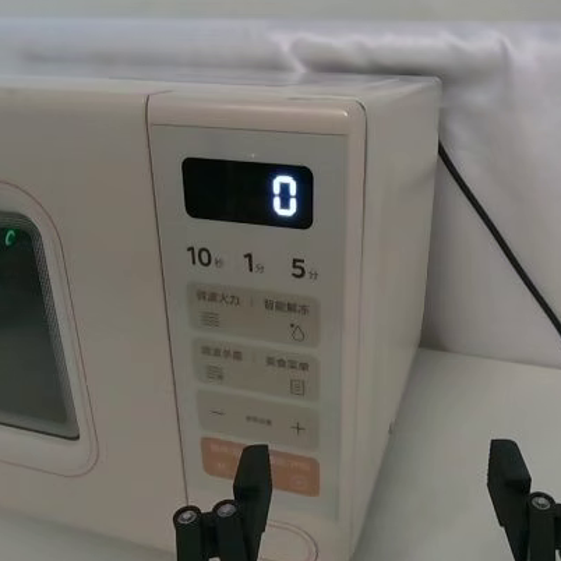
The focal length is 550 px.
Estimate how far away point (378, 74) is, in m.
0.455
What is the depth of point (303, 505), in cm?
25.7
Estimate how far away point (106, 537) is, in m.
0.324
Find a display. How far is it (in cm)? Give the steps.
Pixel: (225, 190)
Endpoints: (244, 222), (249, 162)
Size in pixels = √((249 - 244)² + (222 - 162)²) = 60 px
Actual size ≈ 2.3 cm
Distance = focal length · actual size / size in pixels = 550 · 2.3 / 60 = 21.1 cm
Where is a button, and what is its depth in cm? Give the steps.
Pixel: (263, 420)
Endpoints: (199, 409), (318, 430)
Size in pixels = √((318 - 199)² + (430 - 409)²) = 121 px
Actual size ≈ 5.7 cm
Distance = focal length · actual size / size in pixels = 550 · 5.7 / 121 = 25.9 cm
